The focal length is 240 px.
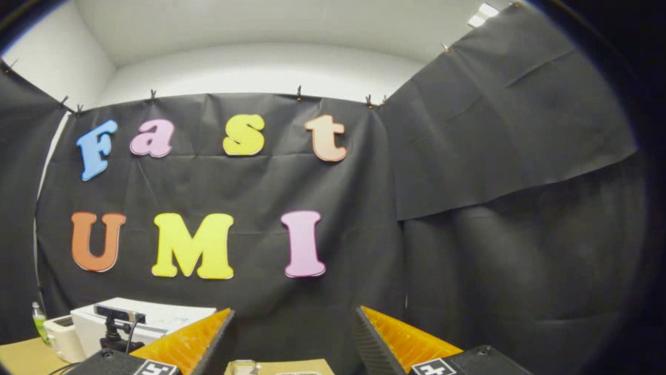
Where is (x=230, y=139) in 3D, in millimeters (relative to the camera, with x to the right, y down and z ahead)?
(-461, -266, 1006)

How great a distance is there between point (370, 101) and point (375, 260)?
1.020m

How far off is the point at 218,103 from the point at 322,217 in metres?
0.836

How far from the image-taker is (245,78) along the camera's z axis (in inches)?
47.74

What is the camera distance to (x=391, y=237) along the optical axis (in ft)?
3.478

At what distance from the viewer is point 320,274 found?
0.909 m

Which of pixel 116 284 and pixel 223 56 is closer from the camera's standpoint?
pixel 116 284

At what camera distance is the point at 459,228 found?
2.612ft

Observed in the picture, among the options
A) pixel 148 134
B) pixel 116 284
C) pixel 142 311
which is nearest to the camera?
pixel 142 311

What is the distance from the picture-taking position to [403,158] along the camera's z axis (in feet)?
3.676

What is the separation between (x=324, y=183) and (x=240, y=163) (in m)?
0.386

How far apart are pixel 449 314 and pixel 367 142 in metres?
0.975

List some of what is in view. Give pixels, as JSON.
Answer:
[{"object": "microwave", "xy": [166, 315]}]

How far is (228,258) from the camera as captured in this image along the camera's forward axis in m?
0.829

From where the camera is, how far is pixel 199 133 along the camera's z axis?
0.963 meters

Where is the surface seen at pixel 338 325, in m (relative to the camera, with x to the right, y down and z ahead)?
(0.053, 0.654, 0.854)

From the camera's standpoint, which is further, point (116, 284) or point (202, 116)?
point (202, 116)

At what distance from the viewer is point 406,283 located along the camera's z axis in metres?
0.997
